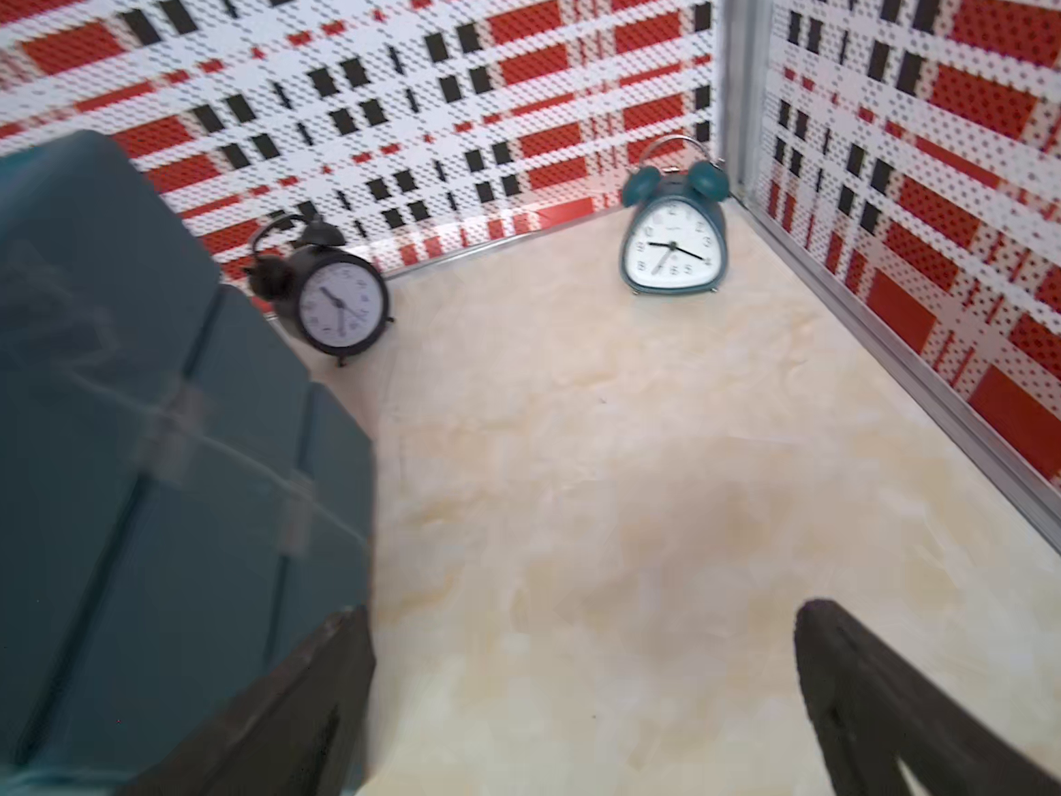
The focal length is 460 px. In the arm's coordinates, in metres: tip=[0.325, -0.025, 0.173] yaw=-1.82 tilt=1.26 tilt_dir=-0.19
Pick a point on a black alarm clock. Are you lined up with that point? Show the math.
Black alarm clock: at (333, 304)
Where the gripper would land if lowered straight down: (646, 769)
Offset right in the picture ≈ -0.240 m
Offset up in the picture ≈ 0.299 m
Picture right, in the arm's axes = (cos(yaw), sin(yaw)) = (cos(-1.82), sin(-1.82)) = (-0.247, -0.969)
Picture up, in the arm's axes = (-sin(yaw), cos(yaw)) = (0.969, -0.247)
Move = offset right × picture right + offset up × picture up = -0.240 × (-0.247, -0.969) + 0.299 × (0.969, -0.247) = (0.349, 0.159) m
Goal = tip + move = (0.325, -0.025) + (0.349, 0.159) = (0.674, 0.134) m
Distance to move = √(0.349² + 0.159²) = 0.384 m
Lined up (within 0.02 m)? 0.384 ≥ 0.02, so no
